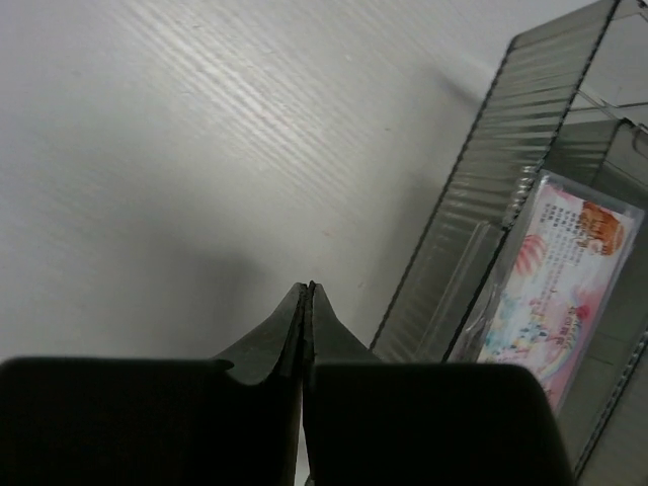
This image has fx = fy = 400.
> I want to know how far the spot at (193, 208) is from the camera. Roughly is fine.
The z-distance from the camera to the spot at (193, 208) is 20 cm.
> The spot at (205, 238) is how far from the camera? Roughly is fine.
From the lens, the spot at (205, 238) is about 21 cm away.
> What's the distance to the spot at (483, 255) from the camera position? Roughly is fine.
The distance from the camera to the spot at (483, 255) is 14 cm.
